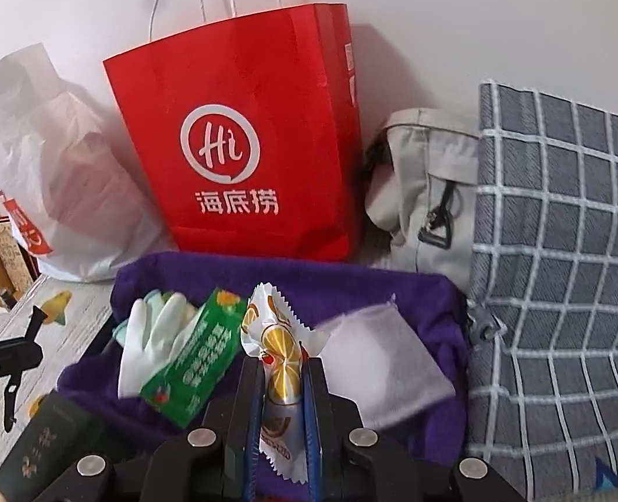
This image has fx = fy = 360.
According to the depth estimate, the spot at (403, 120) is 30.2 cm from the camera.
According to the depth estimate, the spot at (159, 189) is 38.9 cm from the camera.
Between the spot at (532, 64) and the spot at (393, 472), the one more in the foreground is the spot at (393, 472).
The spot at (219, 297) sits 32.0 cm from the camera.
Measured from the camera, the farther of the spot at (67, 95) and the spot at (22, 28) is the spot at (22, 28).
